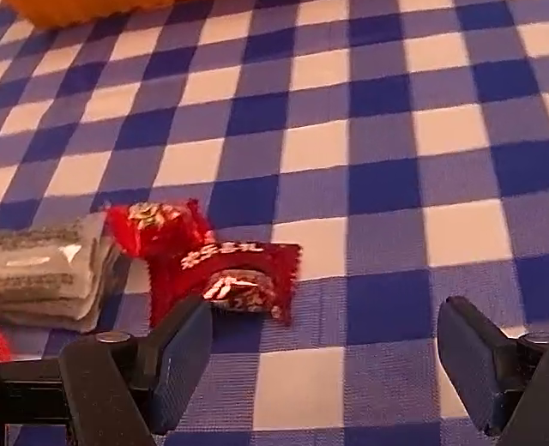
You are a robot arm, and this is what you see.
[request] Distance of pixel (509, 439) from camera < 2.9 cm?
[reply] No
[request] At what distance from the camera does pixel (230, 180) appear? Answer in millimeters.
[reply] Roughly 265 mm
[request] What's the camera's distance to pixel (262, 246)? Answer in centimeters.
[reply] Roughly 23 cm
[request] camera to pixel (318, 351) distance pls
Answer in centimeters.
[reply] Roughly 20 cm
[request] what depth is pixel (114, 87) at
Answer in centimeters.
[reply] Roughly 34 cm
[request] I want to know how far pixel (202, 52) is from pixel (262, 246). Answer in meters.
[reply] Roughly 0.15 m
